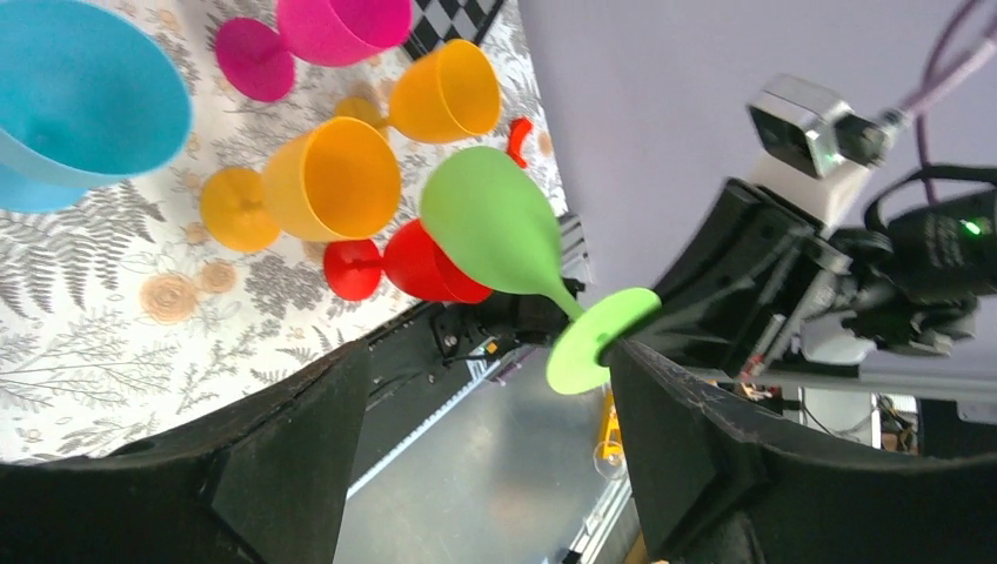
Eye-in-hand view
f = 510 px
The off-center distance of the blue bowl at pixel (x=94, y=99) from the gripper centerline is 23 centimetres to the left.
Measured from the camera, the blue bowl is 29 centimetres away.
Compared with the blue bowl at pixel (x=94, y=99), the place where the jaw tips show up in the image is lower.
